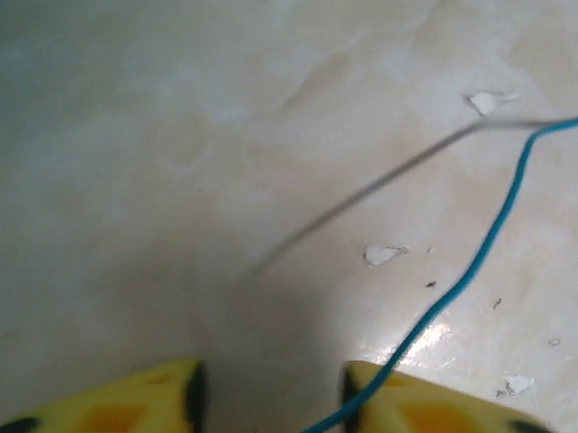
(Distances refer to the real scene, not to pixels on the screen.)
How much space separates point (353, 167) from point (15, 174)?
79 millimetres

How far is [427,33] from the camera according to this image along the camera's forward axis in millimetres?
111

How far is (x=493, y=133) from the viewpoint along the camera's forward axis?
11.4cm

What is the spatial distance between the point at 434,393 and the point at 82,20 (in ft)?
0.36

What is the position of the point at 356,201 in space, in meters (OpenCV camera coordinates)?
(0.017, -0.004, 0.104)

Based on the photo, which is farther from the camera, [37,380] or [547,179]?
[547,179]

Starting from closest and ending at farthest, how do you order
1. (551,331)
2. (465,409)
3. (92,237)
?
(465,409) < (92,237) < (551,331)

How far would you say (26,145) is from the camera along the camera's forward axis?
8.7cm

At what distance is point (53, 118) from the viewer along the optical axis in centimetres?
8.9

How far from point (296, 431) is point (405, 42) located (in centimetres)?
10.4

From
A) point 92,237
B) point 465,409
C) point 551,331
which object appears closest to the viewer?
point 465,409

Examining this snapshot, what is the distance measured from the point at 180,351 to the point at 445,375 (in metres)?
0.07

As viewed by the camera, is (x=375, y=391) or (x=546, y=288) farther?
(x=546, y=288)

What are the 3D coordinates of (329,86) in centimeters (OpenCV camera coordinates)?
(1.0, -3.3, 10.4)

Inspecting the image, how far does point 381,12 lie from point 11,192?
10.0cm

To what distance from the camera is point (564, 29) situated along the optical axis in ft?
0.40

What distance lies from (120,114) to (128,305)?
0.145ft

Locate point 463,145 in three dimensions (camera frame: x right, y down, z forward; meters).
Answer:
(0.047, -0.019, 0.112)

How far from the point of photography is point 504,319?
11.2 centimetres

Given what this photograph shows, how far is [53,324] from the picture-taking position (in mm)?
87

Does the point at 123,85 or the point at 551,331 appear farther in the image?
the point at 551,331

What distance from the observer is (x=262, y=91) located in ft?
0.33

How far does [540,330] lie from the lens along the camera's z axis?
0.376ft
